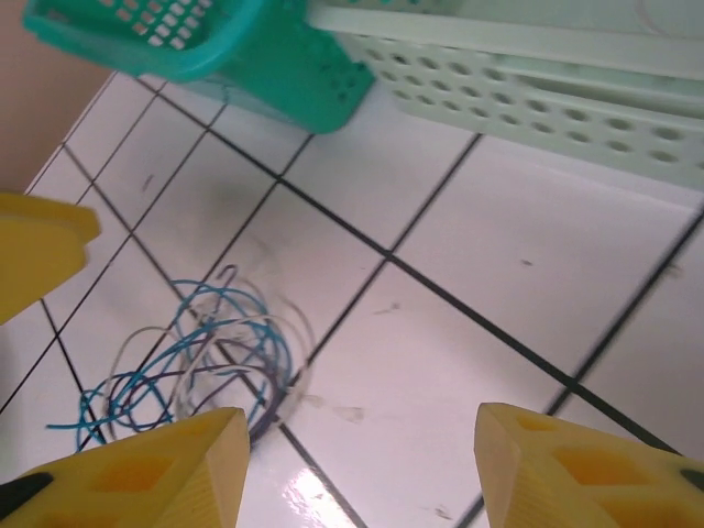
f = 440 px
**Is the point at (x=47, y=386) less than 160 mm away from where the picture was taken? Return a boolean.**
False

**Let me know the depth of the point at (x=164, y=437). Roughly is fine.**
About 8 cm.

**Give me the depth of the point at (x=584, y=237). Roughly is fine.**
About 18 cm.

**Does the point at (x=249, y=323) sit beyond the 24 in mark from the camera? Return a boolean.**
False

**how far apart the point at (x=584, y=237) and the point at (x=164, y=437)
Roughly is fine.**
About 17 cm.

